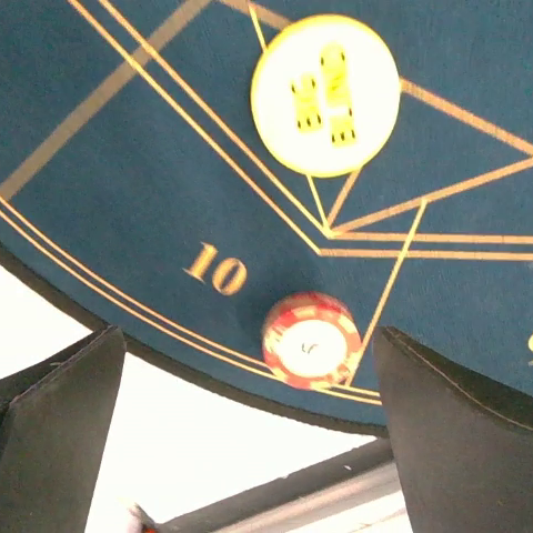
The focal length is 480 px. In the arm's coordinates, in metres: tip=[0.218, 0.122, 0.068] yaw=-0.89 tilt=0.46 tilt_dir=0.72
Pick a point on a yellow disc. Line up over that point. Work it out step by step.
Yellow disc: pixel (327, 80)
Where the gripper would land: (255, 266)
Error right in the image ≈ 0.024 m
Error up in the image ≈ 0.072 m
Image right, in the arm's axes = (cos(yaw), sin(yaw)) = (cos(-0.89), sin(-0.89)) = (0.629, -0.777)
Image up, in the arm's axes = (-sin(yaw), cos(yaw)) = (0.777, 0.629)
Move = error right × image right + error up × image up = 0.024 × (0.629, -0.777) + 0.072 × (0.777, 0.629) = (0.071, 0.027) m
Goal = tip + move = (0.218, 0.122) + (0.071, 0.027) = (0.289, 0.149) m
Distance to move = √(0.071² + 0.027²) = 0.076 m
Lined up to begin with (within 0.02 m)? 0.076 ≥ 0.02, so no
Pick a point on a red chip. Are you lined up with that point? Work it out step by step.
Red chip: pixel (310, 332)
Where the gripper would land: (255, 266)
Error right in the image ≈ 0.023 m
Error up in the image ≈ -0.024 m
Image right, in the arm's axes = (cos(yaw), sin(yaw)) = (cos(-0.89), sin(-0.89)) = (0.629, -0.777)
Image up, in the arm's axes = (-sin(yaw), cos(yaw)) = (0.777, 0.629)
Move = error right × image right + error up × image up = 0.023 × (0.629, -0.777) + (-0.024) × (0.777, 0.629) = (-0.004, -0.033) m
Goal = tip + move = (0.218, 0.122) + (-0.004, -0.033) = (0.214, 0.089) m
Distance to move = √((-0.004)² + (-0.033)²) = 0.033 m
Lined up (within 0.02 m)? 0.033 ≥ 0.02, so no
